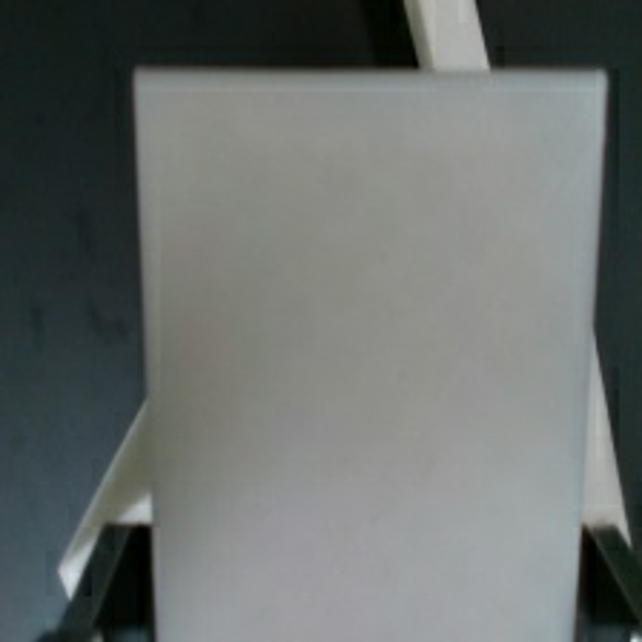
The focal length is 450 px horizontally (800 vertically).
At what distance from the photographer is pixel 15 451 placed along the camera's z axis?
24.5cm

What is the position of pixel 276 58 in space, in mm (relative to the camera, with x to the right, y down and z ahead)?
(-23, -68, 214)

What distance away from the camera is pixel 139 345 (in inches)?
9.26

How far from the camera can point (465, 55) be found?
0.188m

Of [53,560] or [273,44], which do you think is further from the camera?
[53,560]

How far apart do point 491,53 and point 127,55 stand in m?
0.171

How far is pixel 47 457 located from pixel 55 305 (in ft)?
0.161

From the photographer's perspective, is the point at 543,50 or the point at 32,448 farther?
the point at 32,448

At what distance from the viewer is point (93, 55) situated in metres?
0.214

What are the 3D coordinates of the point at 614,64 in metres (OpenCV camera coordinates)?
(0.137, -0.067, 0.214)

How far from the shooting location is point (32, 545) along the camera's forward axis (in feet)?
0.830

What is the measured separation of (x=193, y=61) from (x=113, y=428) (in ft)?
0.383

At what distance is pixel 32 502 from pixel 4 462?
19mm

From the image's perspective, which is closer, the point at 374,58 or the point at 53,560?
the point at 374,58

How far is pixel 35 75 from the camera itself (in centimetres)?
21.6

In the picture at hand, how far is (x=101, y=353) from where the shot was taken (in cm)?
23.6

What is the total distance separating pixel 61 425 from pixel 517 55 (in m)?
0.254

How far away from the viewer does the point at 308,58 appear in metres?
0.214

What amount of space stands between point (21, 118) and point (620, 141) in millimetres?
290

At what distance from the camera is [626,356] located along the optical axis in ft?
0.781

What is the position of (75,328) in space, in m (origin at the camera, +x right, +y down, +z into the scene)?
(-0.128, 0.004, 0.234)
